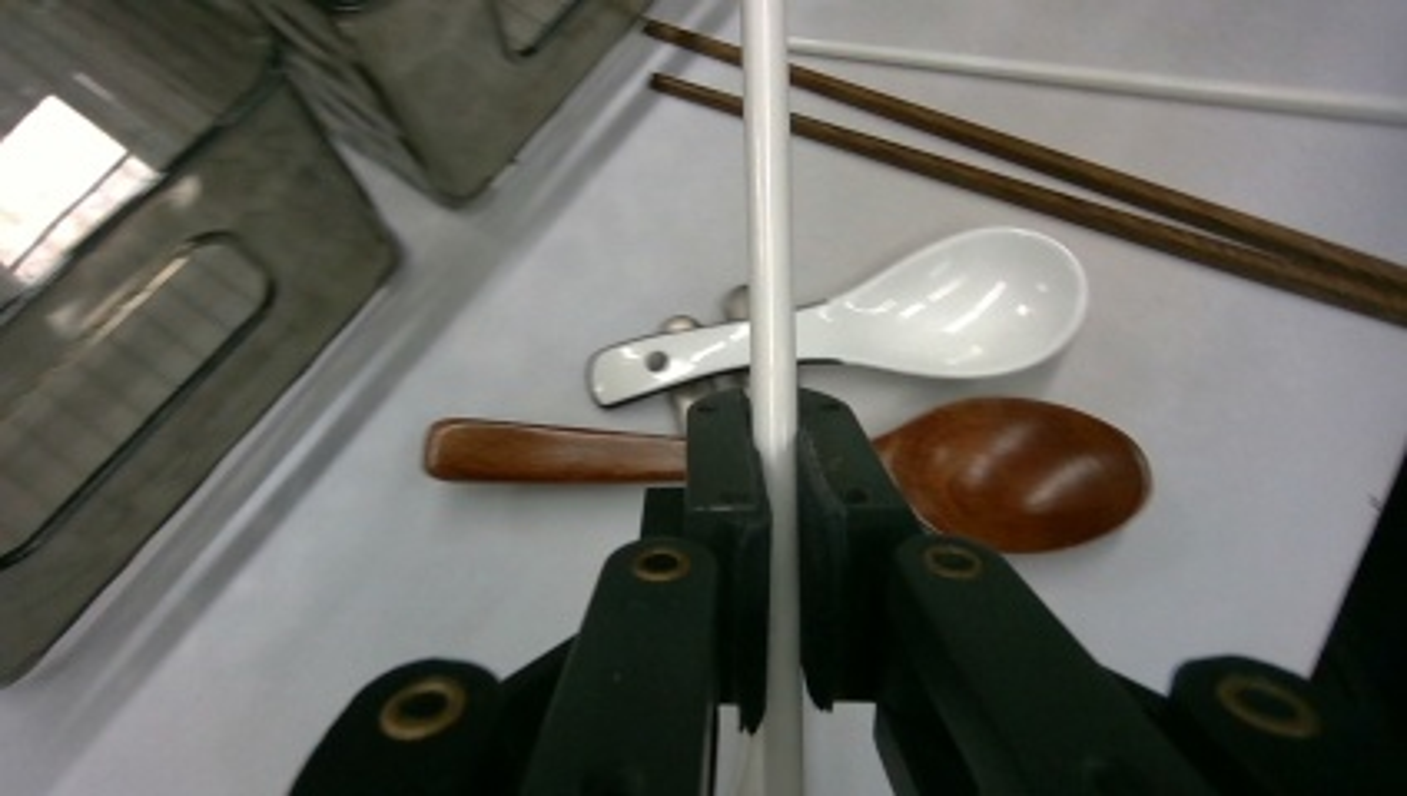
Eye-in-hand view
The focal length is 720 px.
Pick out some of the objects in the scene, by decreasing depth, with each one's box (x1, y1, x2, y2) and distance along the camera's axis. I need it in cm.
brown wooden chopstick: [644, 20, 1407, 295]; 21.6 cm
brown wooden chopstick: [650, 73, 1407, 325]; 21.2 cm
white ceramic spoon: [587, 226, 1088, 405]; 19.7 cm
transparent gray plastic container: [249, 0, 647, 206]; 17.9 cm
brown wooden spoon: [425, 398, 1151, 554]; 17.9 cm
transparent gray plastic container: [0, 0, 398, 683]; 14.1 cm

